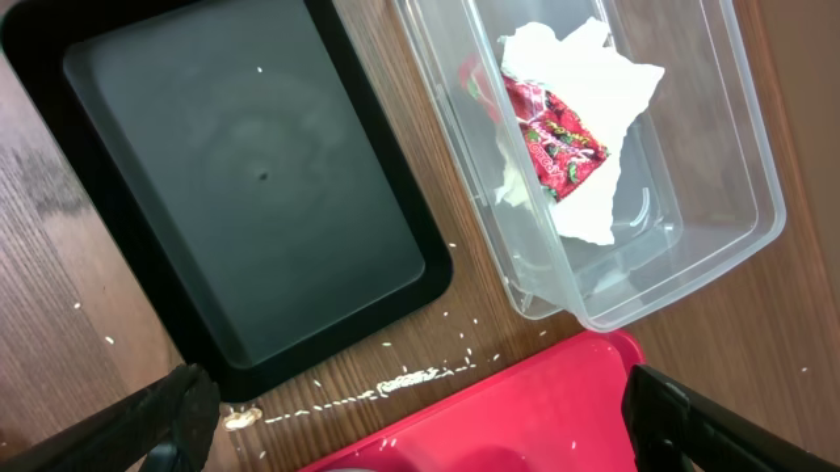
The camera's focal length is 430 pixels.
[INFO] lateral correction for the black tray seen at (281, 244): left
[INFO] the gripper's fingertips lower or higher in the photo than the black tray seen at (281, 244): lower
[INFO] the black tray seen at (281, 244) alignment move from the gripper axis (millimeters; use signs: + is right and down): -103, 72
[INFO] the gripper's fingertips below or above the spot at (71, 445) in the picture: above
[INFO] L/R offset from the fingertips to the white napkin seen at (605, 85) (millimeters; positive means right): 148
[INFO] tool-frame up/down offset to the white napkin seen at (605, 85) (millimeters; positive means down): -32
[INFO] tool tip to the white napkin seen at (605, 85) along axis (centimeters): 28.7
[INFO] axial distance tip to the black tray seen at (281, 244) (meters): 0.210
